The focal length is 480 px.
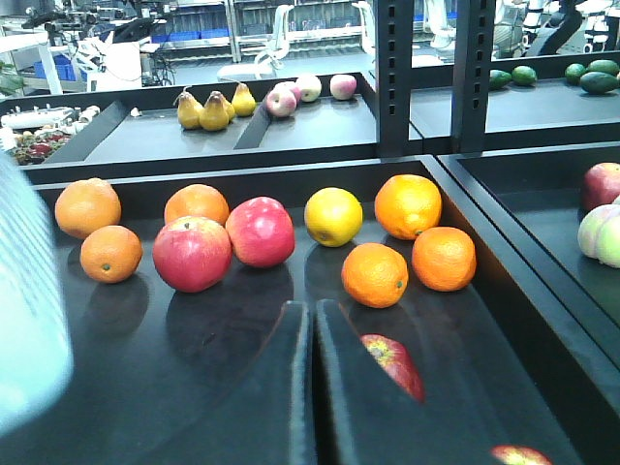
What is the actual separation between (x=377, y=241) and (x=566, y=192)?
13.22 inches

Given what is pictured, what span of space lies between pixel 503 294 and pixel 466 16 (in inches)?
17.31

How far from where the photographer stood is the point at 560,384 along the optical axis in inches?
15.98

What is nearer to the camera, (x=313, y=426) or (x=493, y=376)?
(x=313, y=426)

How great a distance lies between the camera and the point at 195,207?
0.69 metres

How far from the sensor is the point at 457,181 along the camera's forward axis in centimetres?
71.0

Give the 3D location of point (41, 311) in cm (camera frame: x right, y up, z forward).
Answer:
(-15.2, -5.1, 26.7)

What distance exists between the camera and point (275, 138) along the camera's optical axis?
44.89 inches

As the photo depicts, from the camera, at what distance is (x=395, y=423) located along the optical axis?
0.224 ft

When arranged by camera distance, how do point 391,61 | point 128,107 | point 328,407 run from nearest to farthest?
point 328,407, point 391,61, point 128,107

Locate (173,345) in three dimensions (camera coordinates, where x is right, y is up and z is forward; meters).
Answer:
(-0.154, -0.137, 0.525)

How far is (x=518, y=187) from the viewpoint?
79.7 centimetres

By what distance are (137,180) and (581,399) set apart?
2.216 ft

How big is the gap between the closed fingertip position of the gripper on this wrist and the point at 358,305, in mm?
452

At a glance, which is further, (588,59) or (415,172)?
(588,59)

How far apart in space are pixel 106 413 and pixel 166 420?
6.1 cm

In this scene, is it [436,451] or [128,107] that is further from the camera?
[128,107]

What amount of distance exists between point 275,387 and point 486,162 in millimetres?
762

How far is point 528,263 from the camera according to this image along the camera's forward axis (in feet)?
1.71

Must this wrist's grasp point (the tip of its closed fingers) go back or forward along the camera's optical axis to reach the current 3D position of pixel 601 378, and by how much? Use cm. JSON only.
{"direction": "forward", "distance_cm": 24.7}

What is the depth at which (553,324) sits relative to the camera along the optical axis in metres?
0.43

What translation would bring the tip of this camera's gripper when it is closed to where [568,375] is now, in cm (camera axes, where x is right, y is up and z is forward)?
(20.4, -9.6, 27.5)

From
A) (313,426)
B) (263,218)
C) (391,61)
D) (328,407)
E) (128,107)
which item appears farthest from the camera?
(128,107)

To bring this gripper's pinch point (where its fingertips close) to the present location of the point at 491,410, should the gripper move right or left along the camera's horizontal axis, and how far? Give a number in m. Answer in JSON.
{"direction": "right", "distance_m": 0.154}

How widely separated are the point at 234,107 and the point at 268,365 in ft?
4.20

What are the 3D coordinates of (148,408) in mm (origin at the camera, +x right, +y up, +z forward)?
(-155, -176, 450)

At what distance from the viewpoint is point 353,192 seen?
31.88 inches
